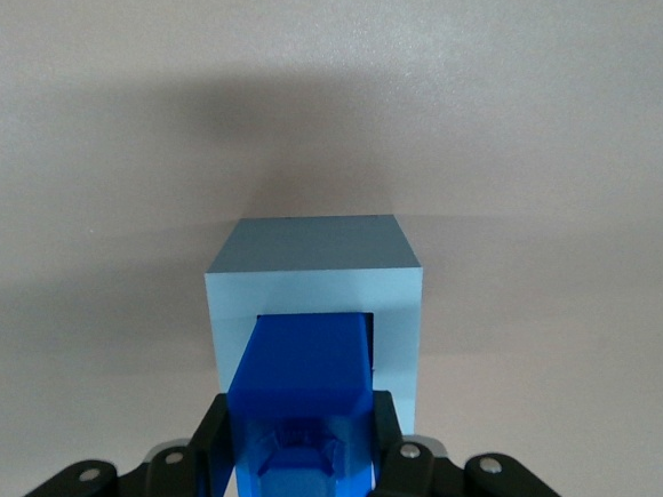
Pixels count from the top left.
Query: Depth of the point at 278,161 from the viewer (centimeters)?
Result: 24.3
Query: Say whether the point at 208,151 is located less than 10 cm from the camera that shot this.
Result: no
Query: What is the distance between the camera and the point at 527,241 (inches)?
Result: 10.3
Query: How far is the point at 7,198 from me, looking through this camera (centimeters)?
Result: 24.9
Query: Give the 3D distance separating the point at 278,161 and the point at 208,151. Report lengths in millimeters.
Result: 38
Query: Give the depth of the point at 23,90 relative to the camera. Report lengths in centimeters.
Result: 22.9
